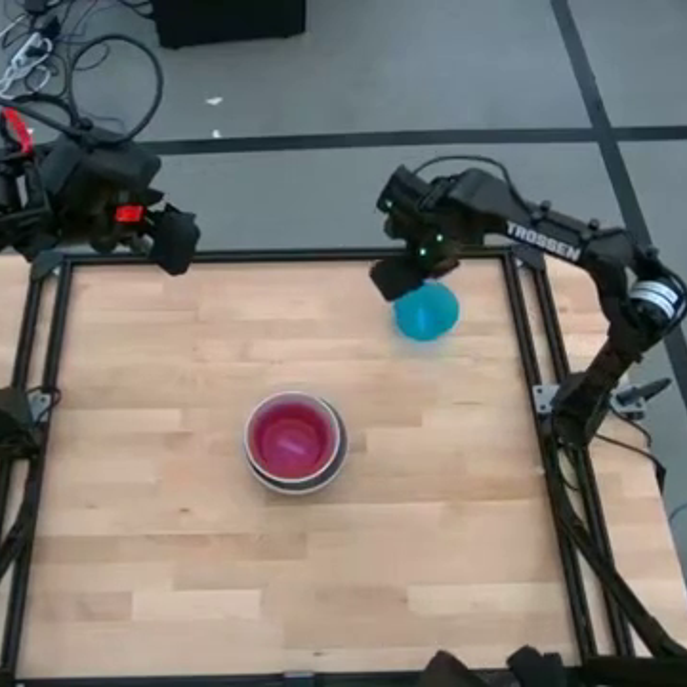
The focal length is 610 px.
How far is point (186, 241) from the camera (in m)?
0.64
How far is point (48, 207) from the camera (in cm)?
54.2
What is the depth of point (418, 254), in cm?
90.0
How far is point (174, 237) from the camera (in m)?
0.64
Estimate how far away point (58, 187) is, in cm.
55.4
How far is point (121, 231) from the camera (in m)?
0.65
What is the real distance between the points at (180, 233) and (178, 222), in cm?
1.5
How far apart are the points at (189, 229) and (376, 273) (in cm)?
36.2
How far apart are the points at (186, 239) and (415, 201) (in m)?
0.35
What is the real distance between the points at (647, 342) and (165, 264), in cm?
56.4
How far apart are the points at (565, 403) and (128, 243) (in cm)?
67.1
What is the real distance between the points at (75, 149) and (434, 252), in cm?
52.1
